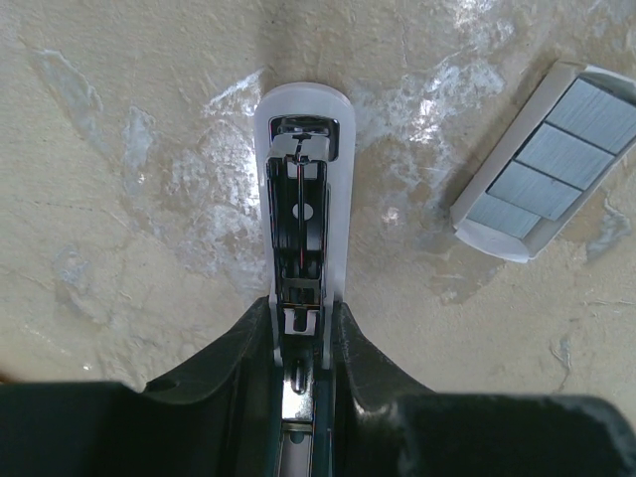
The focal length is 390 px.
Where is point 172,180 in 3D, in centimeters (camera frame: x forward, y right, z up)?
(13.4, -5.3, 2.1)

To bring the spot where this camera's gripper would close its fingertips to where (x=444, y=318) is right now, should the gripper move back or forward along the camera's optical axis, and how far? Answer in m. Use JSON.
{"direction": "forward", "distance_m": 0.024}

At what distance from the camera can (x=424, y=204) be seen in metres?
0.137

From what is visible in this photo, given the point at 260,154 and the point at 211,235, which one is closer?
the point at 260,154

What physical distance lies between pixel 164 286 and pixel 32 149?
6.9cm

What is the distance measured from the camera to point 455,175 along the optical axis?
0.426 feet

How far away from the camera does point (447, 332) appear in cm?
17.7

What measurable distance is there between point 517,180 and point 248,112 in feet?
0.278

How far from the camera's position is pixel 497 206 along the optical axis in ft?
0.412

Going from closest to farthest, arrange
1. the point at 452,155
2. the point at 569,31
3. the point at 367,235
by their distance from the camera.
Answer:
the point at 569,31
the point at 452,155
the point at 367,235

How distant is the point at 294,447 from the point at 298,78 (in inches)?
4.68

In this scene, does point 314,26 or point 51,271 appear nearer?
point 314,26

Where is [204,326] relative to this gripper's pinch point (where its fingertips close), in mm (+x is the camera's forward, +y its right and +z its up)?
(32, -48, -15)

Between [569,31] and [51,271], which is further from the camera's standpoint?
[51,271]

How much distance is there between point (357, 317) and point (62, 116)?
0.133 meters

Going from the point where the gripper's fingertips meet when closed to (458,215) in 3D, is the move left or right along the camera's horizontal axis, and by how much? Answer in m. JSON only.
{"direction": "right", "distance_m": 0.053}

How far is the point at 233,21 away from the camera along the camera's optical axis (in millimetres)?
104

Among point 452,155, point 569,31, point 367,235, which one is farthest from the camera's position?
point 367,235

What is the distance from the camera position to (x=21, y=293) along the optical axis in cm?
17.1

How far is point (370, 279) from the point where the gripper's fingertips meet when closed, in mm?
30

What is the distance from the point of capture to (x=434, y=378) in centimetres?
19.9

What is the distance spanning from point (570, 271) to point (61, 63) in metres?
0.191

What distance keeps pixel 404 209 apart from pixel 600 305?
0.333 feet

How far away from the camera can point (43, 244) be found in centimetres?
15.3

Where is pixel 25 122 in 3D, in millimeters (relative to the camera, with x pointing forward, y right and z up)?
(123, -96, 38)

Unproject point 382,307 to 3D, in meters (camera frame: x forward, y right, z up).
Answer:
(0.169, 0.025, -0.029)

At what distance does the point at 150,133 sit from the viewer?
0.407 feet
